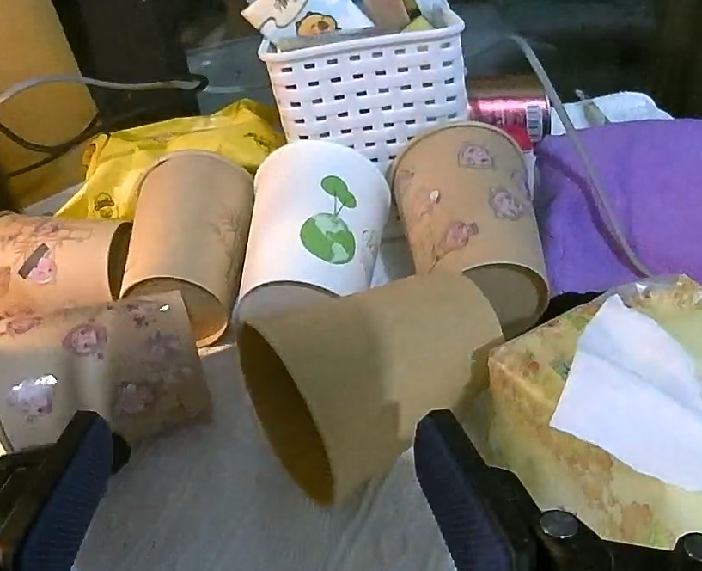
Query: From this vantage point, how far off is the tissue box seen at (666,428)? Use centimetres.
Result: Maybe 11.5 centimetres.
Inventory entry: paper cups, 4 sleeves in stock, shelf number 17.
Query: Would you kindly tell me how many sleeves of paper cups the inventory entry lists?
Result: 4 sleeves.
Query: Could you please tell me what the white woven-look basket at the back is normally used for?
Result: Holding and storing small items.
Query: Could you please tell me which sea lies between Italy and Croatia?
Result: The Adriatic Sea lies between Italy and Croatia.
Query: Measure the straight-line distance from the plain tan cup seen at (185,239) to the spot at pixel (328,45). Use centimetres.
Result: 11.5 centimetres or so.
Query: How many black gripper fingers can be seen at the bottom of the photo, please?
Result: Two.
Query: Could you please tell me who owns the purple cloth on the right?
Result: Sorry, I can't tell from the photo.
